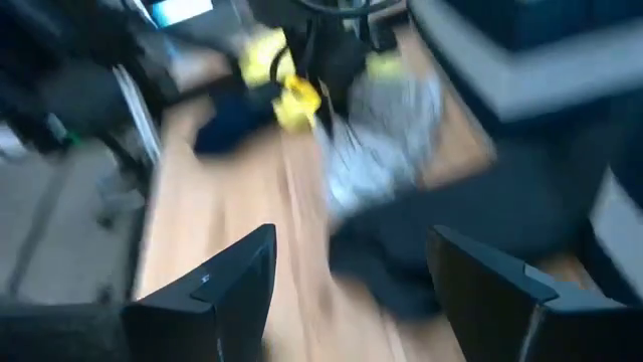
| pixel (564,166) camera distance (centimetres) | 31 |
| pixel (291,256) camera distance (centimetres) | 41 |
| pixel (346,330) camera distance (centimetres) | 34 |
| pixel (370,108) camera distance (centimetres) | 47 |
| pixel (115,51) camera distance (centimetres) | 53 |
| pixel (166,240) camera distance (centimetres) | 47 |
